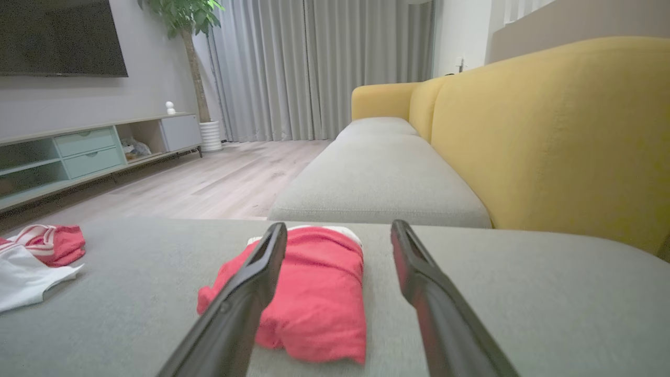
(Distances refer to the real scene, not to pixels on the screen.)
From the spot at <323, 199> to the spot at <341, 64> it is 337.1 centimeters.
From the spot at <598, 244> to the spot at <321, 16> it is 386.8 centimeters.
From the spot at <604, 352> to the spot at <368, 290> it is 22.2 centimeters.
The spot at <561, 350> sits 22.2 centimeters from the camera.
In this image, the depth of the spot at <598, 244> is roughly 38.8 centimeters.
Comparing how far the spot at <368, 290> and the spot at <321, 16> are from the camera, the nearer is the spot at <368, 290>.
